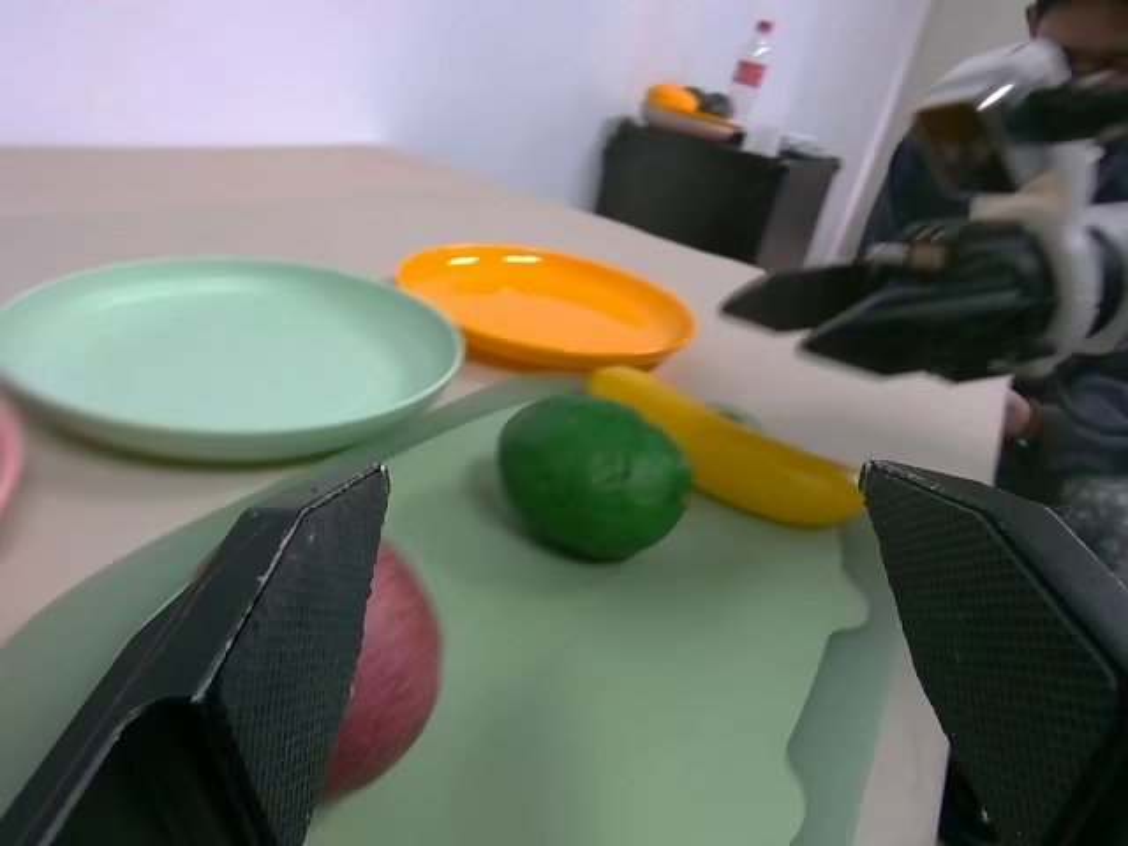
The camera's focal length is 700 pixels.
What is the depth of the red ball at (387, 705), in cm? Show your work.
Physical size ≈ 4.1 cm
Endpoints: (370, 782), (417, 581)
Apparent size = √((417 - 370)² + (782 - 581)²) = 206 px
Depth = focal length × physical size / apparent size = 700 × 4.1 / 206 = 13.9 cm
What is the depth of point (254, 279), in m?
0.396
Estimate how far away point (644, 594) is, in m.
0.237
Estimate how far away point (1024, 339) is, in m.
0.245
